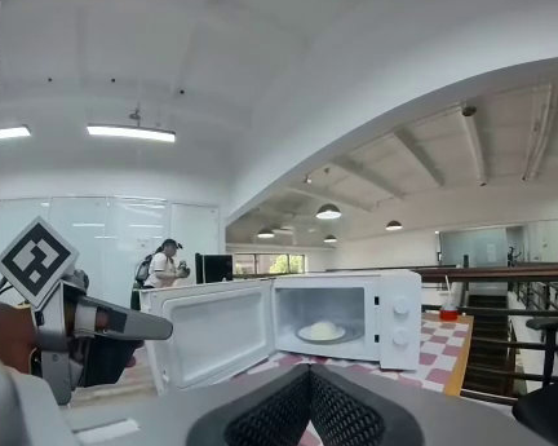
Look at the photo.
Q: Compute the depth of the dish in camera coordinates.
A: Approximately 0.55 m
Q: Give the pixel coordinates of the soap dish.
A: No soap dish in view, so I can't say.
